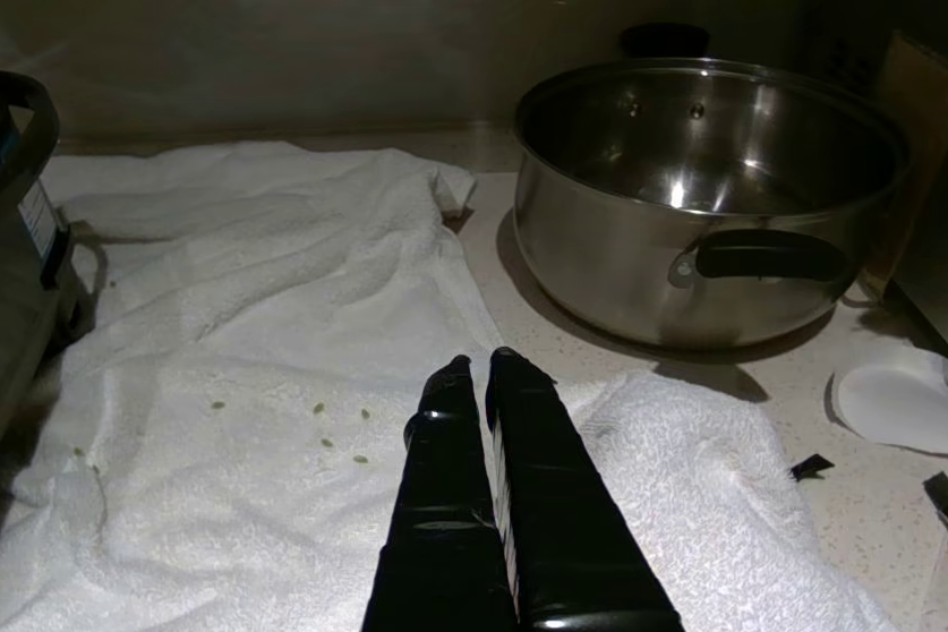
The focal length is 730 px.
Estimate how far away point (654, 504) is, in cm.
29.9
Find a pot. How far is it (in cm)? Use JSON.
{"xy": [710, 173], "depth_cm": 58.2}
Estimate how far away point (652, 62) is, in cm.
57.7
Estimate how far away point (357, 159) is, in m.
0.640
